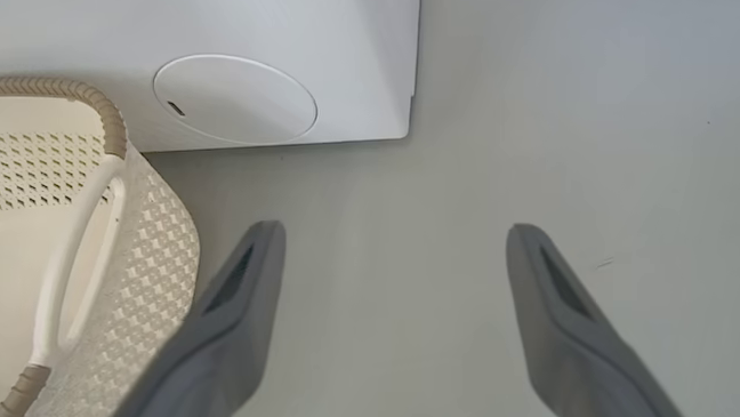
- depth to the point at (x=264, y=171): 433mm
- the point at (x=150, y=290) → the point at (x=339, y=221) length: 133mm
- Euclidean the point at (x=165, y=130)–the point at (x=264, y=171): 79mm
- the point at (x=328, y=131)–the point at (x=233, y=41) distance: 109mm
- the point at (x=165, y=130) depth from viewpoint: 403mm
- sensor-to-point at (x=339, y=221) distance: 401mm
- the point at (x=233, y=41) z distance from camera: 300mm
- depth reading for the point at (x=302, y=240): 403mm
